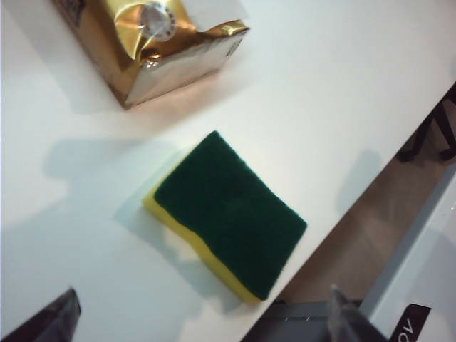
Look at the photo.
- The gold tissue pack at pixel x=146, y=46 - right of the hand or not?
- No.
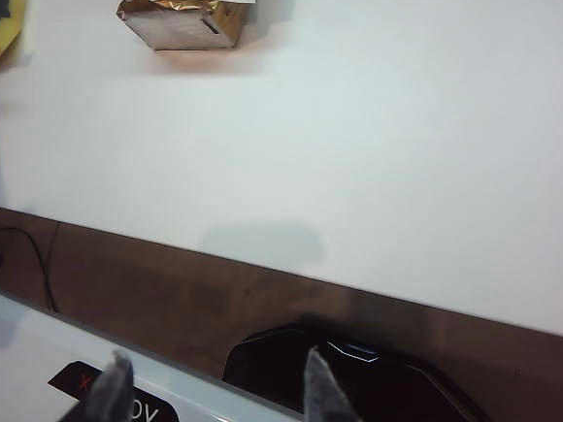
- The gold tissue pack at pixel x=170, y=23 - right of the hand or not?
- No.
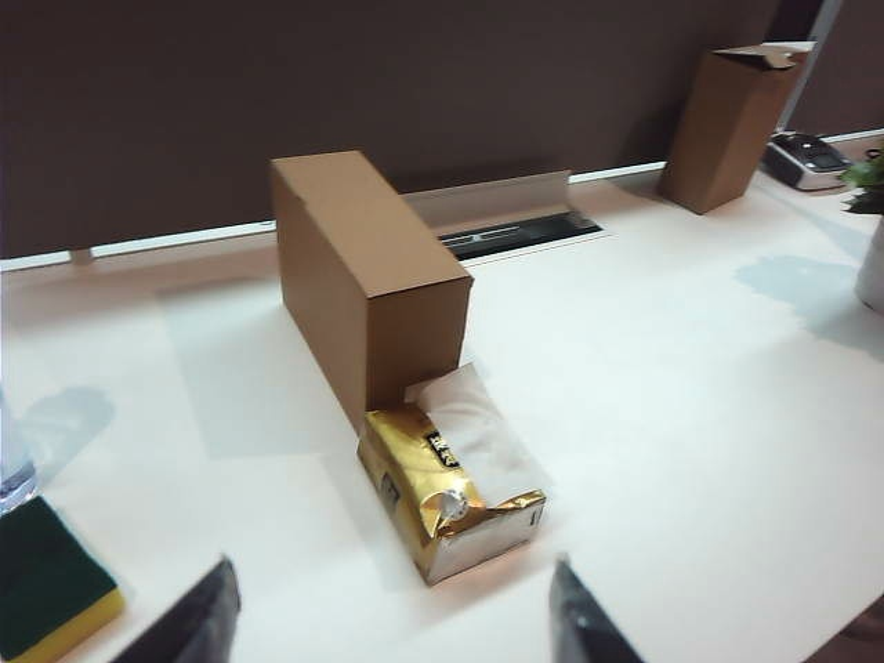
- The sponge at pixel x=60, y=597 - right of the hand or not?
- No.
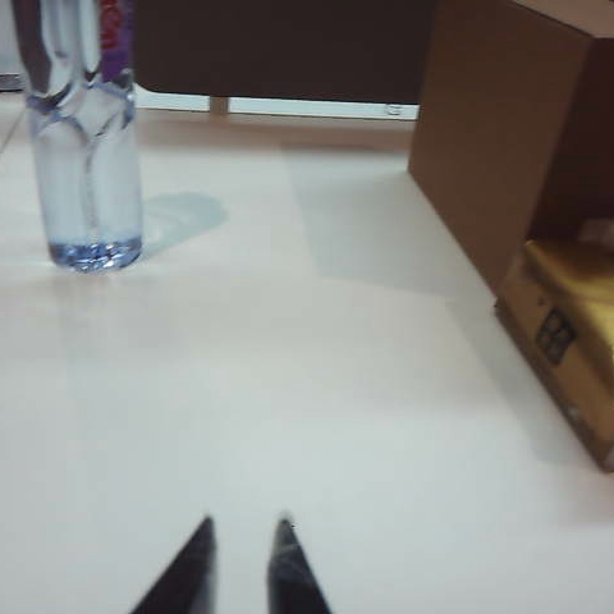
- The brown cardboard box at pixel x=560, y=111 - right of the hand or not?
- Yes.
